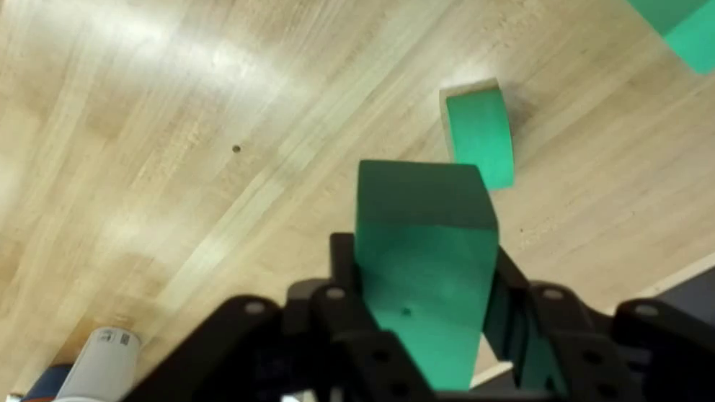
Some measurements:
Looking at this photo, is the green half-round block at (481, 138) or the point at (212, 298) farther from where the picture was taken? It would be the point at (212, 298).
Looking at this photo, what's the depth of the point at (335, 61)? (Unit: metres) It's 0.359 metres away.
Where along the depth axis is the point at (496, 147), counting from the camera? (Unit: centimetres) Depth: 35.9 centimetres.
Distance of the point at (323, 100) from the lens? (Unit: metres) The camera is 0.378 metres from the point at (323, 100).
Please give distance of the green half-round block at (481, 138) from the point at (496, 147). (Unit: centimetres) About 1.1 centimetres.
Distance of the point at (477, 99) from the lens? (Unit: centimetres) Looks like 36.3 centimetres.
